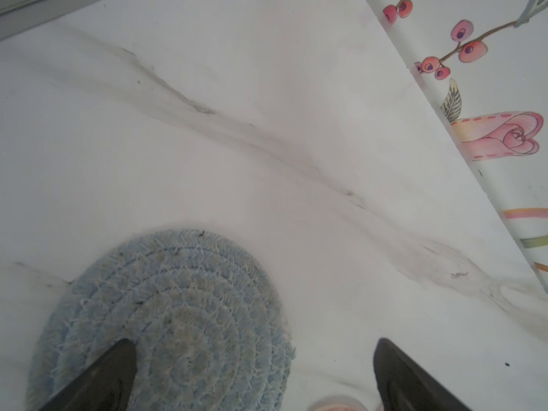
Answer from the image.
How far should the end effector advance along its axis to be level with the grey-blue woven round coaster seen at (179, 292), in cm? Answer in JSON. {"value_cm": 2.6}
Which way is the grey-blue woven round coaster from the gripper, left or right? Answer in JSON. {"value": "left"}
